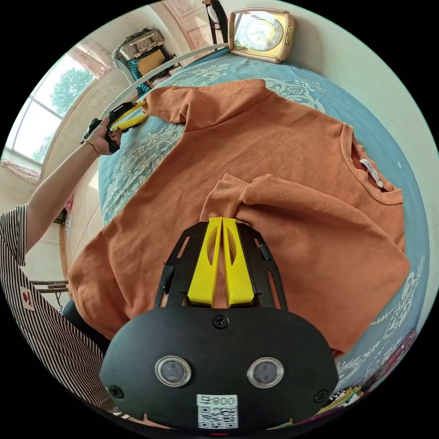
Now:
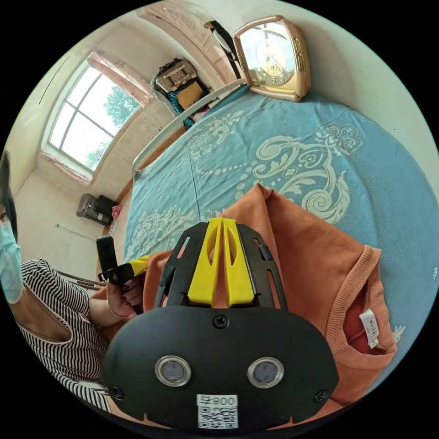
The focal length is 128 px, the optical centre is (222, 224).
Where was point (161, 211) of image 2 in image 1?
[156, 130]
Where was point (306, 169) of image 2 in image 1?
[294, 94]
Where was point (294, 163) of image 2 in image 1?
[285, 90]
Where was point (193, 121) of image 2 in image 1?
[151, 88]
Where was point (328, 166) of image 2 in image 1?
[307, 95]
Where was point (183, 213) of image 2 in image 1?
hidden
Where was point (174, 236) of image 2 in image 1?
hidden
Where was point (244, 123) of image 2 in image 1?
[234, 70]
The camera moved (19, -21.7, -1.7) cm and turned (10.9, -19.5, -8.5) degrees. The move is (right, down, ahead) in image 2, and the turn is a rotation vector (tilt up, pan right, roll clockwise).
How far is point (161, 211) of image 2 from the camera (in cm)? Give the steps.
Same point in image 1: (156, 130)
Lens distortion: too large to triangulate
Depth by eye ~ 46.2 cm
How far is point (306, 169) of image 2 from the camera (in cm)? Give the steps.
Same point in image 1: (294, 94)
Lens distortion: too large to triangulate
Depth by eye ~ 22.9 cm
